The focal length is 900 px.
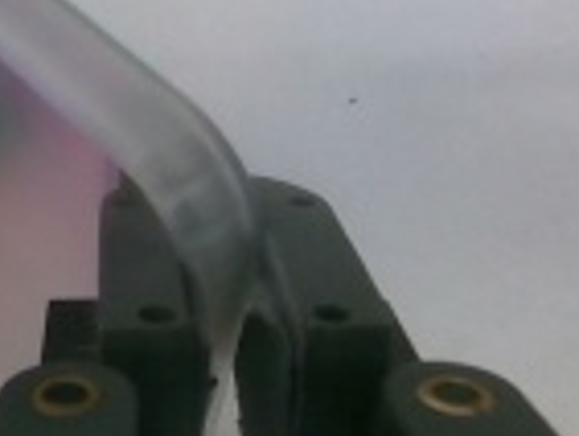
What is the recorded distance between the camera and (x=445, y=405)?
73mm

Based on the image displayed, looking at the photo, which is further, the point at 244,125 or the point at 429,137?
the point at 244,125

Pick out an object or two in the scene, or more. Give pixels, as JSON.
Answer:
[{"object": "case", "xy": [39, 178]}]

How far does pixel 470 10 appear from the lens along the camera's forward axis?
24.9cm

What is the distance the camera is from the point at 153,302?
0.272 ft

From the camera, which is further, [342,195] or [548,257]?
[342,195]

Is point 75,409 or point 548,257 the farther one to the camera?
point 548,257

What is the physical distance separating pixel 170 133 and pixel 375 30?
18.3 cm

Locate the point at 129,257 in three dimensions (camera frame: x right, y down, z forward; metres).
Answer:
(-0.017, 0.004, 0.091)

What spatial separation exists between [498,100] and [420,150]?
0.02m

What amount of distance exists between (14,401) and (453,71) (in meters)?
0.19

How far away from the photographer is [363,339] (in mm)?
78

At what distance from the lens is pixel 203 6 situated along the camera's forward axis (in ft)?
1.01

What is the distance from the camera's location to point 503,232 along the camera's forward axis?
216mm

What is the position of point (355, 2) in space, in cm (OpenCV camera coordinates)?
(1.9, -6.4, 27.2)

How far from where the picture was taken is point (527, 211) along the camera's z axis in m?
0.21

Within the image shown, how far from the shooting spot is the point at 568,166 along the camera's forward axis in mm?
215
